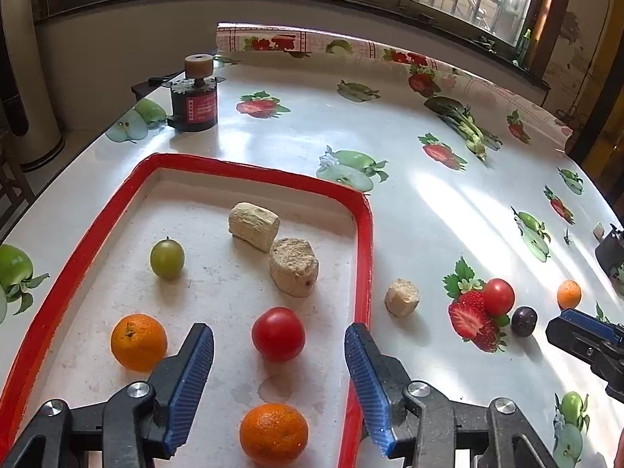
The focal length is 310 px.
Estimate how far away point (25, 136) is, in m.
1.249
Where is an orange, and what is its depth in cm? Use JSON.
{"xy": [272, 428], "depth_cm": 13.4}
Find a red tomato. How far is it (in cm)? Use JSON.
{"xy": [278, 331], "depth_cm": 17.2}
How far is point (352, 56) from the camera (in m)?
0.453
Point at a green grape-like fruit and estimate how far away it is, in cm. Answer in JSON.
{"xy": [167, 257], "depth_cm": 20.3}
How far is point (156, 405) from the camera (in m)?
0.071
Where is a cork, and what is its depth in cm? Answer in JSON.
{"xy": [200, 63], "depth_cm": 28.8}
